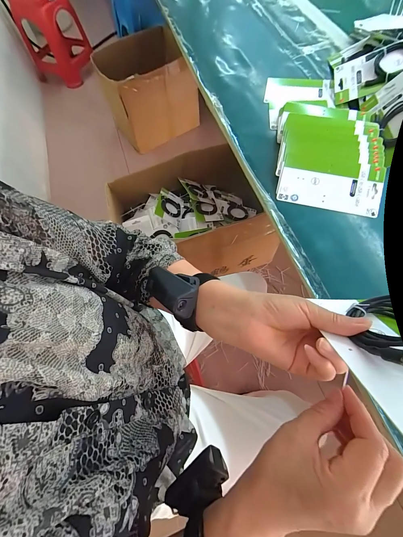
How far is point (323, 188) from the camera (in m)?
0.453
